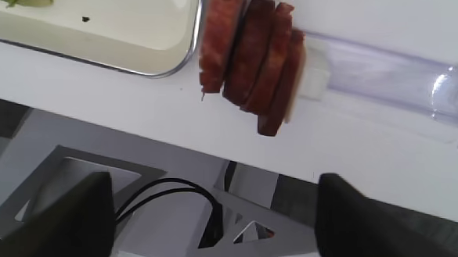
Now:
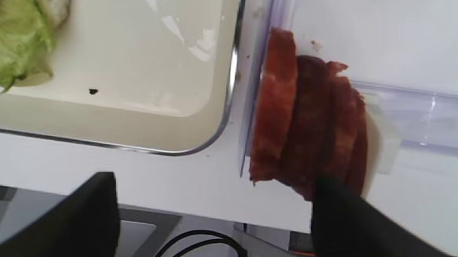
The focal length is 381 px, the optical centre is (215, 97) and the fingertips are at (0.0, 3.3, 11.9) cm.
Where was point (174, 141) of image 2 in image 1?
[151, 67]
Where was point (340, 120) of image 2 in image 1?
[273, 41]
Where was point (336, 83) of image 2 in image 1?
[279, 16]
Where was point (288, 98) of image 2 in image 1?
[228, 13]
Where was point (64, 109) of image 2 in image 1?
[60, 31]
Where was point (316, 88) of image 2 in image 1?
[260, 17]
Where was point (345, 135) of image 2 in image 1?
[277, 54]
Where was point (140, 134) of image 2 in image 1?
[123, 58]
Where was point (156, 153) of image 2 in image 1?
[135, 74]
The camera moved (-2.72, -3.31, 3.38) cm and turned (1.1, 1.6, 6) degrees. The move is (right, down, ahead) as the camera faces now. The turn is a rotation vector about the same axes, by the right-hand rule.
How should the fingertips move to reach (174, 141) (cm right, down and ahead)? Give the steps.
Same point in image 1: (151, 67)
Lens distortion: small
Corrected for the turn = (151, 67) rotated by (-1.1, -1.6, -6) degrees = (138, 82)
Parallax in y = 82 - 141 = -59 px
Pixels from centre = 82 - 97 = -15 px
Depth = (focal length × move down - pixels from centre × move ahead) / parallax = (381 × (-3.31) - (-15) × 3.38) / (-59) = (-1261.11 - (-50.7)) / (-59) = -1210.41 / (-59) = 20.5 cm
Right of the camera = (x - centre x) × depth / focal length = (174 - 215) × 20.5 / 381 = -2.2 cm
Down from the camera = (y - centre y) × depth / focal length = (141 - 97) × 20.5 / 381 = 2.4 cm
Offset = (right, down, depth) - fingertips = (-2.2, 2.4, 20.5) - (0.0, 3.3, 11.9) = (-2.2, -0.9, 8.6) cm
Would closing now pinch that exact spot? no
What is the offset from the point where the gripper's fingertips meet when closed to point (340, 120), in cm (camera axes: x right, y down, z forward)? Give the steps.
Same point in image 1: (273, 41)
Lens distortion: small
Corrected for the turn = (273, 41) rotated by (-1.1, -1.6, -6) degrees = (256, 43)
Parallax in x = 256 - 340 = -84 px
Pixels from centre = 256 - 215 = 41 px
Depth = (focal length × move right - pixels from centre × move ahead) / parallax = (381 × (-2.72) - 41 × 3.38) / (-84) = (-1036.32 - 138.58) / (-84) = -1174.9 / (-84) = 14.0 cm
Right of the camera = (x - centre x) × depth / focal length = (340 - 215) × 14.0 / 381 = 4.6 cm
Down from the camera = (y - centre y) × depth / focal length = (120 - 97) × 14.0 / 381 = 0.8 cm
Offset = (right, down, depth) - fingertips = (4.6, 0.8, 14.0) - (0.0, 3.3, 11.9) = (4.6, -2.5, 2.1) cm
Would closing now pinch that exact spot? no
